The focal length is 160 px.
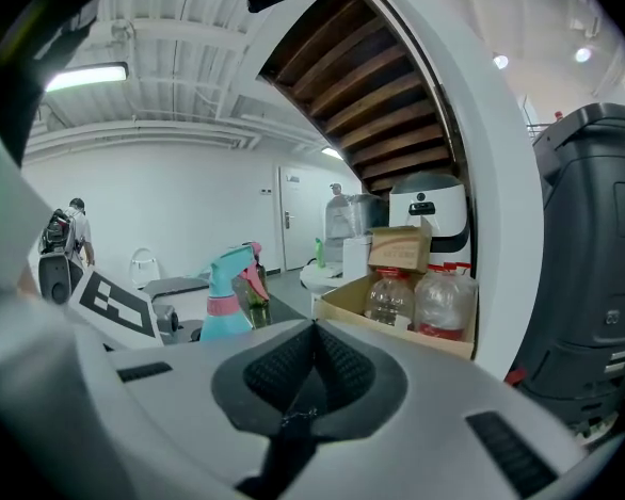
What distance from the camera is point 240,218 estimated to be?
2.448 m

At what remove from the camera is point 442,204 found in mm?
767

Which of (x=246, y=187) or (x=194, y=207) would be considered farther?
(x=246, y=187)

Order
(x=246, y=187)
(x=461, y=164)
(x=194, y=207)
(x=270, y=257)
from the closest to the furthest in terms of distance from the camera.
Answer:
(x=461, y=164) < (x=194, y=207) < (x=246, y=187) < (x=270, y=257)

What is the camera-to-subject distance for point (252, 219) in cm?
256.8

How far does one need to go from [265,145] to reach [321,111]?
4.997 ft

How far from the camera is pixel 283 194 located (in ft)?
9.424

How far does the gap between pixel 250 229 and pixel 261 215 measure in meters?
0.318

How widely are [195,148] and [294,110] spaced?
1.591m

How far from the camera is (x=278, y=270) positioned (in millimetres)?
2919

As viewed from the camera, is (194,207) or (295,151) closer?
(194,207)

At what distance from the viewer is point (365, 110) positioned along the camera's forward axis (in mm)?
1216

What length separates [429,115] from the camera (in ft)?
3.241

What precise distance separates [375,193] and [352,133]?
3.387ft

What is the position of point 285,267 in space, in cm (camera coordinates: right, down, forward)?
(-50.9, 32.0, 299.0)

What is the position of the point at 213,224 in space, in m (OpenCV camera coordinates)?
(-1.481, -0.370, 2.198)

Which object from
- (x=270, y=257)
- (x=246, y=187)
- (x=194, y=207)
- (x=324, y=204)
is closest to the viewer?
(x=194, y=207)

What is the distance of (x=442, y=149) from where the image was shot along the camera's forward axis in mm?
1251

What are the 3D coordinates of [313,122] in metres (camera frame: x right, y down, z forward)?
(-0.008, -1.467, 1.540)

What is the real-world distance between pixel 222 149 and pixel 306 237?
219.1cm

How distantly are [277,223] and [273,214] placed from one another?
0.171 m

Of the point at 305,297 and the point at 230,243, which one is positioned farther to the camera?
the point at 230,243

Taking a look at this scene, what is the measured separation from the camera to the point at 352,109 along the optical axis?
129.9cm
